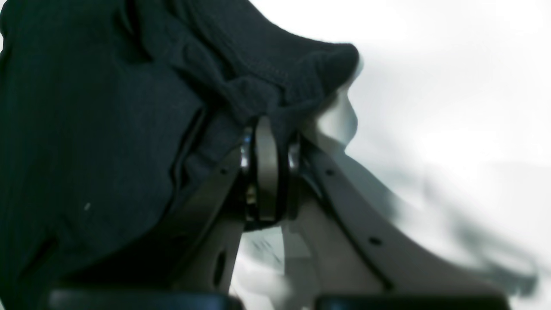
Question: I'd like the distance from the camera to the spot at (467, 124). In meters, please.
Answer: 0.12 m

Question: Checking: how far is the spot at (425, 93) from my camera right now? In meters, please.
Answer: 0.13 m

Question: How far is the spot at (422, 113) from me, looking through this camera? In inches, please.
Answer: 5 in

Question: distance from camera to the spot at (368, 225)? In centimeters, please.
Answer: 6 cm

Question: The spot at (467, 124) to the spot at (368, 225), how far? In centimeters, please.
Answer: 10 cm

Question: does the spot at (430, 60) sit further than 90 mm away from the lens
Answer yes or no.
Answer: Yes

